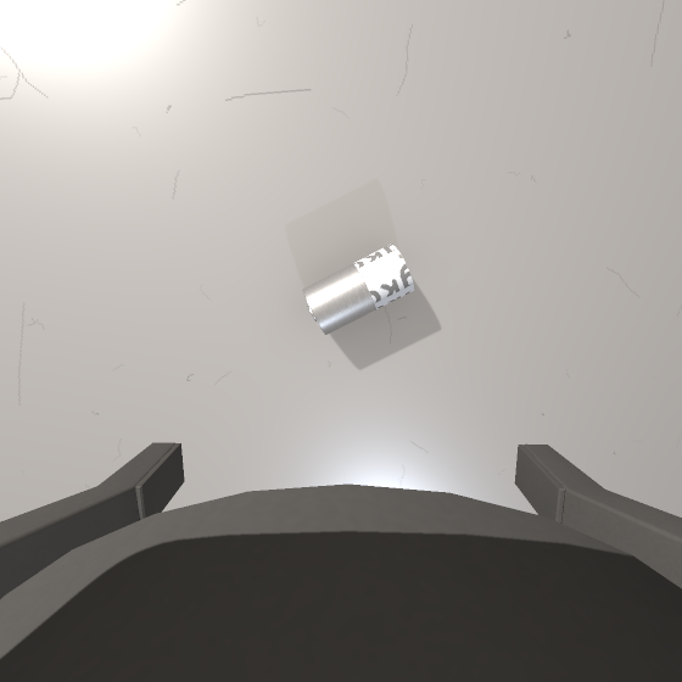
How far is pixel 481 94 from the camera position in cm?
19.5

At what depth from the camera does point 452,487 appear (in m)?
0.256

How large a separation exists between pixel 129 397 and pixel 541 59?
271 millimetres

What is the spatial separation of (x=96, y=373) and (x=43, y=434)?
47 millimetres

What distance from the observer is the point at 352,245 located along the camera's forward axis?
0.680ft

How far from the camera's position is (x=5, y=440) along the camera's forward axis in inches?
8.43

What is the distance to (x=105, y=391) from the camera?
0.699ft

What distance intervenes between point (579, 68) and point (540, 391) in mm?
172

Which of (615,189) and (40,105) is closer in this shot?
(40,105)

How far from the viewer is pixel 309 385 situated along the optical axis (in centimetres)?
22.6

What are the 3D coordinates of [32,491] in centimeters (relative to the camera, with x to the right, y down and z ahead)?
(-17.3, 8.4, 22.4)

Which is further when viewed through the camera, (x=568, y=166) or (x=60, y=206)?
(x=568, y=166)

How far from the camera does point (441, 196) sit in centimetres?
20.6

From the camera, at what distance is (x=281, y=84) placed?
184 millimetres

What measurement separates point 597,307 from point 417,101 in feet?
0.504

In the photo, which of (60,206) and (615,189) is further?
(615,189)

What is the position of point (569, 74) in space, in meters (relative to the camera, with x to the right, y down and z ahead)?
(0.113, -0.132, 0.197)
